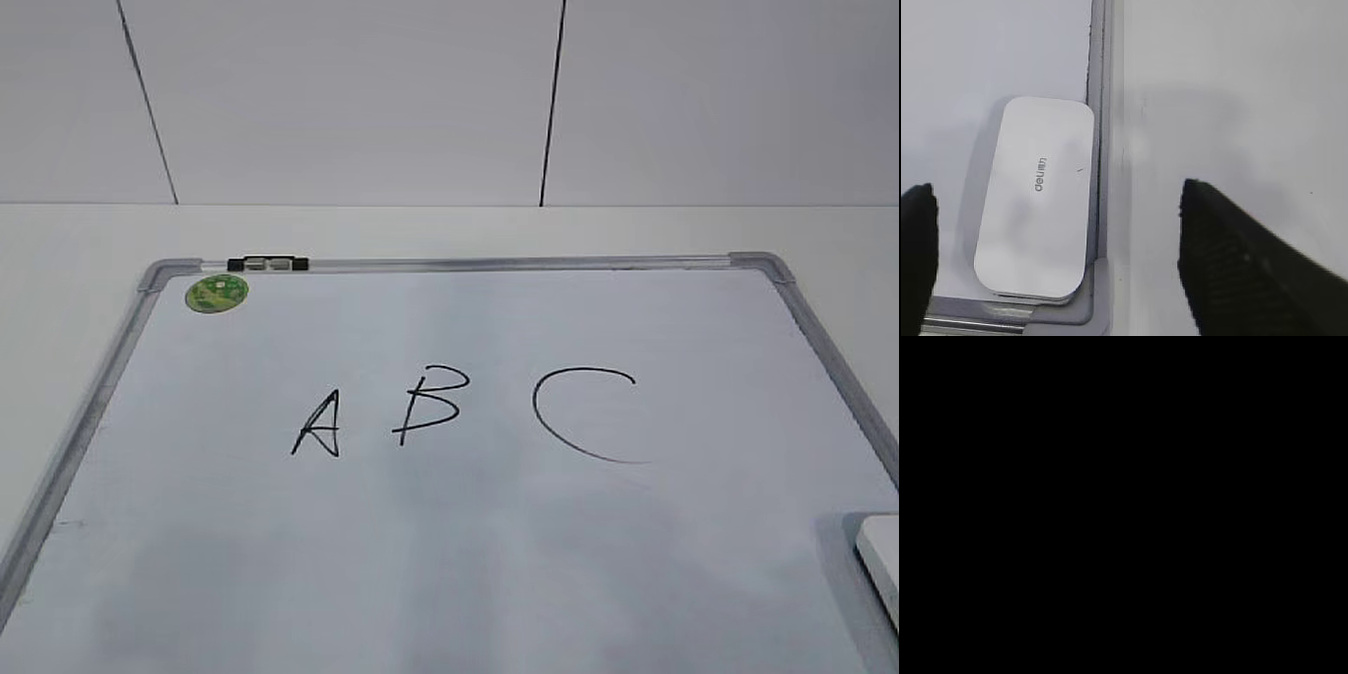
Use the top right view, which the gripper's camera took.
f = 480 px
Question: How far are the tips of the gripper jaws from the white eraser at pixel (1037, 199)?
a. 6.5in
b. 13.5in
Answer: a. 6.5in

